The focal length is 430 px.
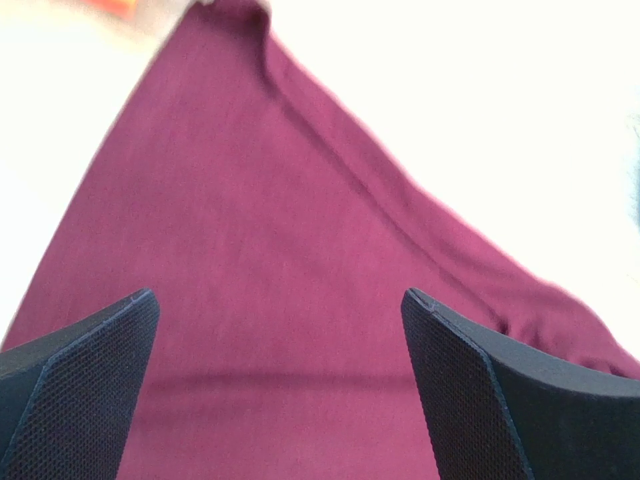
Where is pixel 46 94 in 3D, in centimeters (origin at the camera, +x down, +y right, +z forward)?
(-8.4, -15.7, 23.9)

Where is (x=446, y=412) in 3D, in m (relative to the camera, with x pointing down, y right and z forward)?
(0.043, 0.032, 0.110)

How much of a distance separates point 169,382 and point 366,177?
20.7cm

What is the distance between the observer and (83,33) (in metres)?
0.252

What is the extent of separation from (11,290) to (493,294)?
37.5cm

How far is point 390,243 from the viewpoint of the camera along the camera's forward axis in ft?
1.156

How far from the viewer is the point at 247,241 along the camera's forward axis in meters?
0.292

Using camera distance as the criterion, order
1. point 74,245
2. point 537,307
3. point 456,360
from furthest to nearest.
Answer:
point 537,307 → point 74,245 → point 456,360

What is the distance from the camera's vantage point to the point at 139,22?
0.269 m

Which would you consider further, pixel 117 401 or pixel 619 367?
pixel 619 367

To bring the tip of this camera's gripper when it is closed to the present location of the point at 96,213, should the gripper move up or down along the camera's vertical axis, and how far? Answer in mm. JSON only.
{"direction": "up", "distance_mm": 36}

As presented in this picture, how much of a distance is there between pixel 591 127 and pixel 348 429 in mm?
436

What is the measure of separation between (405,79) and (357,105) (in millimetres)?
60

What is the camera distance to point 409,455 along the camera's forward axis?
1.133ft

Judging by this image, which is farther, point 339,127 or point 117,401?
point 339,127

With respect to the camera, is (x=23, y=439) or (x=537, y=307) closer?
(x=23, y=439)

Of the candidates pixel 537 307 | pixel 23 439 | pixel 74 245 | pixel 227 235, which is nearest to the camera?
pixel 23 439

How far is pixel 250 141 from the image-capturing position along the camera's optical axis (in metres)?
0.299

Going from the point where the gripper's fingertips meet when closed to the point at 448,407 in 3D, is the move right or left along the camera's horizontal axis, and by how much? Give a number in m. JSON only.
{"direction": "right", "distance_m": 0.046}

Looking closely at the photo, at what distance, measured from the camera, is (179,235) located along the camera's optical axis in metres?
0.270

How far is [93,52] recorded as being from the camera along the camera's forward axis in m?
0.254

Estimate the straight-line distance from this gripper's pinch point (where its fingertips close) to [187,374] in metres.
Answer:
0.151

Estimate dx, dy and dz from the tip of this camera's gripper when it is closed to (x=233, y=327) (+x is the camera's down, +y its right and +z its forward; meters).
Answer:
(0.037, -0.043, 0.135)

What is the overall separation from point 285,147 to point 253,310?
11.8 cm

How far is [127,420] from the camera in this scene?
120 millimetres

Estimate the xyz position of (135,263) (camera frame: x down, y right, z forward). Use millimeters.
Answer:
(14, -112, 255)
